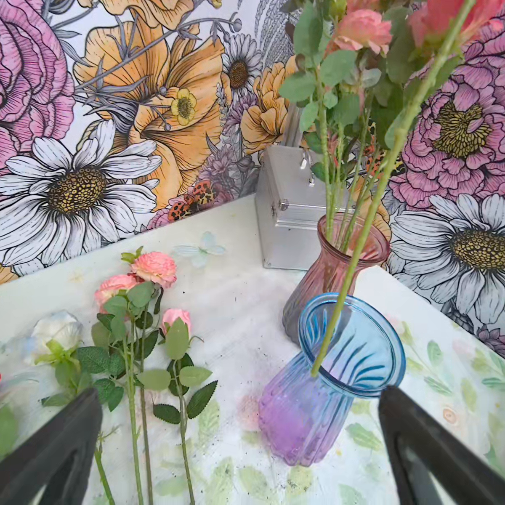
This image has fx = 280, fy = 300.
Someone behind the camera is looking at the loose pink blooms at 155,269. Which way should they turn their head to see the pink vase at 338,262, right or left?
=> Right
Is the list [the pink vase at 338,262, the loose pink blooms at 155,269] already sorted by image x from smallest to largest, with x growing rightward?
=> No
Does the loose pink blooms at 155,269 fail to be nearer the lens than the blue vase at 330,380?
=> Yes
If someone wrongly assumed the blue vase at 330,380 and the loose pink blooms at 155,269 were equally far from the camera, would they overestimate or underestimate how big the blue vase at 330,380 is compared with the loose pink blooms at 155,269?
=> Overestimate
